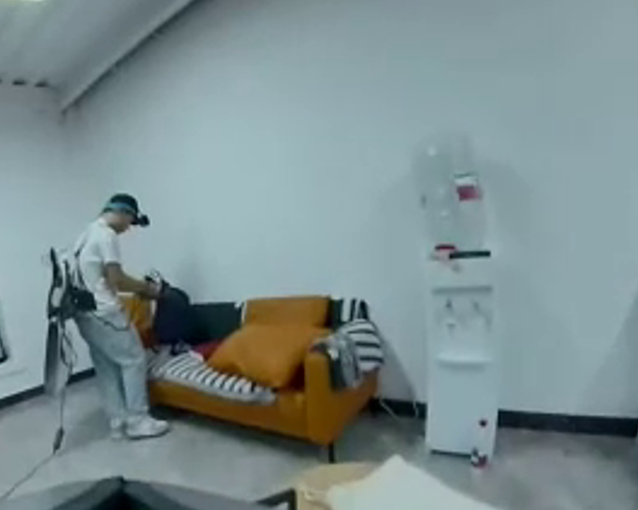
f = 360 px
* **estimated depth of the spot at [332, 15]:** 1.90 metres
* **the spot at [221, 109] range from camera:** 2.23 metres
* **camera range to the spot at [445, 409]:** 1.55 metres
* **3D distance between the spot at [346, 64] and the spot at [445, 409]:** 1.63 metres
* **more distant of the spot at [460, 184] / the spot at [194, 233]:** The spot at [194, 233]
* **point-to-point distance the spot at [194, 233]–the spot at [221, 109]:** 0.82 metres
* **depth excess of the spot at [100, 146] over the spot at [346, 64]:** 0.80 metres
